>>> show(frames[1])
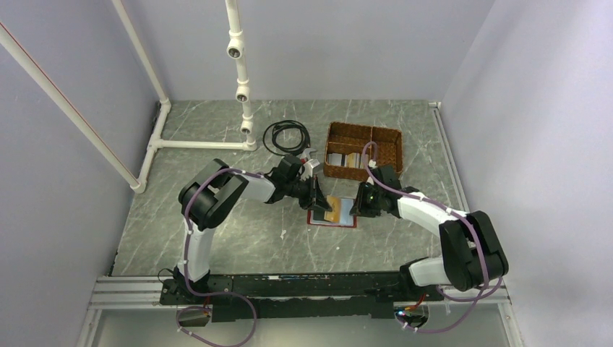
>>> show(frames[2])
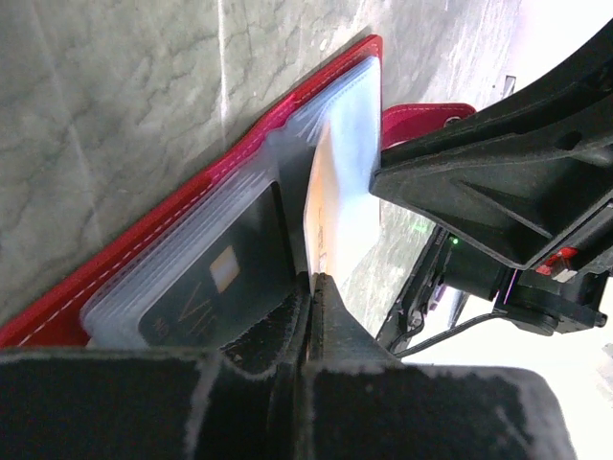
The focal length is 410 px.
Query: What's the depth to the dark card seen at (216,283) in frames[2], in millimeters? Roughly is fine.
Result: 115 millimeters
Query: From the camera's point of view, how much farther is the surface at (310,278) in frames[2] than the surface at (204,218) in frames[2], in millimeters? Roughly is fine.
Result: 22 millimeters
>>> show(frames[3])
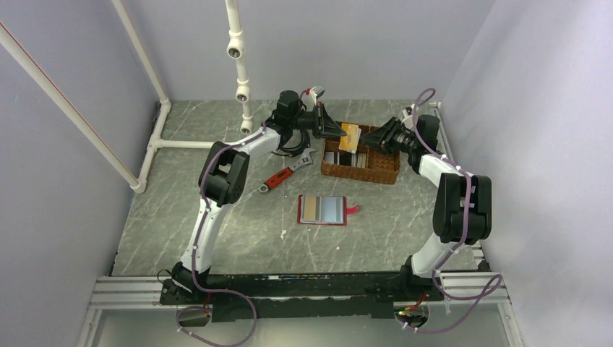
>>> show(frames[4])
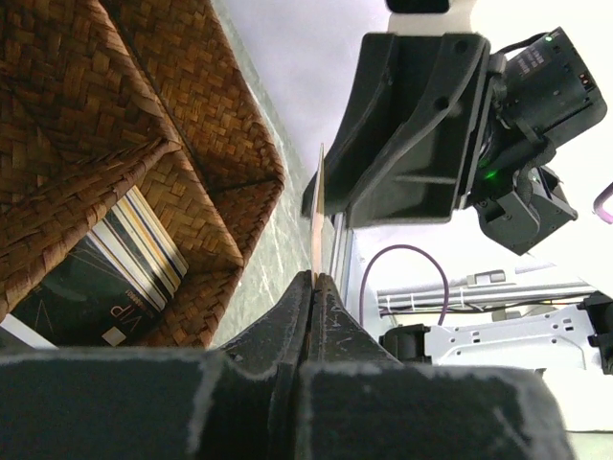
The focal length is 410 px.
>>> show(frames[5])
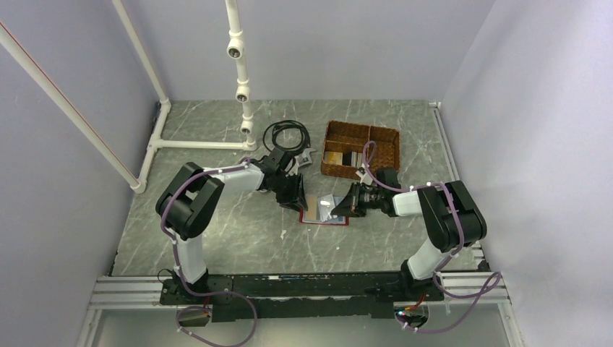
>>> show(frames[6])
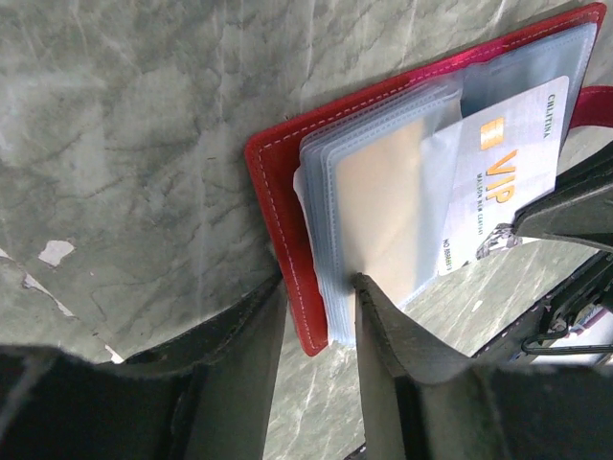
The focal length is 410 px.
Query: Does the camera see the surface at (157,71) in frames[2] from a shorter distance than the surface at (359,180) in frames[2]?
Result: yes
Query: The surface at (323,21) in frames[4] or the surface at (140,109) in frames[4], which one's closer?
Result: the surface at (140,109) in frames[4]
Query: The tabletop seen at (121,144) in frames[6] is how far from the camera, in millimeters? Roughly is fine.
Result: 99 millimeters
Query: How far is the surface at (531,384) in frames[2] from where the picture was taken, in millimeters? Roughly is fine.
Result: 32 millimeters
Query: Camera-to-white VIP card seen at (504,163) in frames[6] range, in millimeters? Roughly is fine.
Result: 156 millimeters
